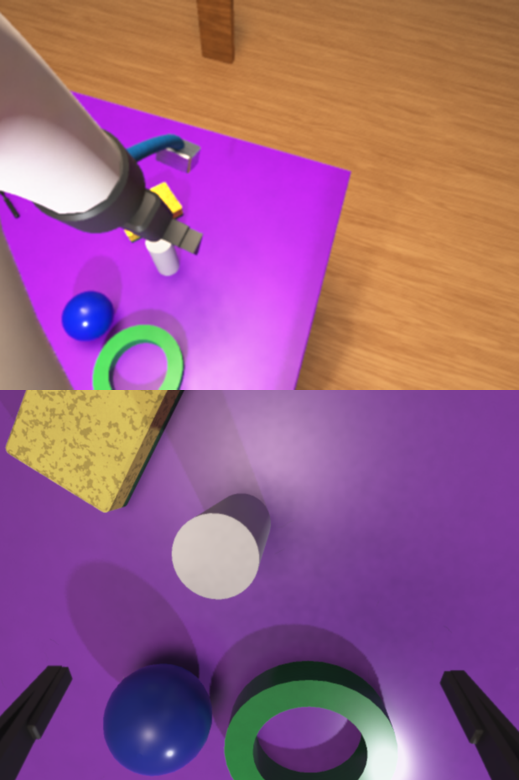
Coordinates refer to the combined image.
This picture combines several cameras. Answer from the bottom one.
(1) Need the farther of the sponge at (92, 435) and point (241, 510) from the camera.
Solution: the sponge at (92, 435)
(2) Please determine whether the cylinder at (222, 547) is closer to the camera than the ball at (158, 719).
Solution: yes
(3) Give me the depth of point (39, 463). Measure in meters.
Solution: 0.206 meters
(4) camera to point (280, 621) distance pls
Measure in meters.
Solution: 0.254 meters
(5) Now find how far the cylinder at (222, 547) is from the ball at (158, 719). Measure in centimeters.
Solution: 11.6 centimeters
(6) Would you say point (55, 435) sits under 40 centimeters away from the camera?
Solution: yes
